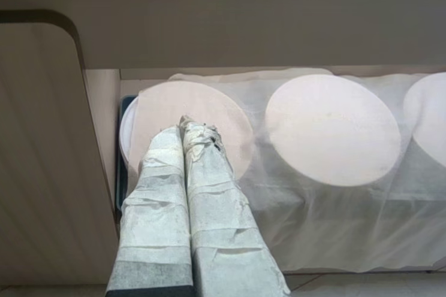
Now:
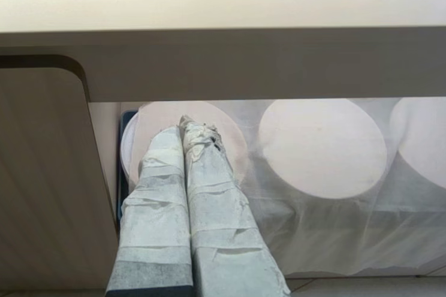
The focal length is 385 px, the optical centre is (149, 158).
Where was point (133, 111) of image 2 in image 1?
[133, 96]
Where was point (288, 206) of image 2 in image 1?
[297, 194]
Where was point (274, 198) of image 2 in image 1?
[282, 186]
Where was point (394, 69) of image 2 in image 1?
[424, 27]
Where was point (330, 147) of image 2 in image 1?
[340, 132]
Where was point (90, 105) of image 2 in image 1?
[86, 74]
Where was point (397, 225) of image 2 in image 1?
[412, 215]
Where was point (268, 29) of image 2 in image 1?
out of view
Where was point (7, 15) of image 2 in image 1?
out of view
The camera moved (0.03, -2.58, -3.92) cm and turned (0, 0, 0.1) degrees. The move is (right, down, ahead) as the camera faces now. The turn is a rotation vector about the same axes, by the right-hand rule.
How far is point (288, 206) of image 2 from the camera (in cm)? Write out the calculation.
In image 1: (297, 194)
Lens distortion: small
Corrected for the turn = (297, 194) rotated by (0, 0, -0.1) degrees = (297, 194)
Shift in y = 194 − 206 = -12 px
Pixels from centre = 194 − 158 = 36 px
Depth = (focal length × move down − pixels from centre × move ahead) ÷ shift = (385 × (-2.58) − 36 × (-3.92)) ÷ (-12) = (-993.3 − (-141.12)) ÷ (-12) = -852.18 ÷ (-12) = 71.0 cm
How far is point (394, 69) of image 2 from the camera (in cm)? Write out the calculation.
In image 1: (424, 27)
Lens distortion: too large to triangulate
Depth ≈ 35.0 cm
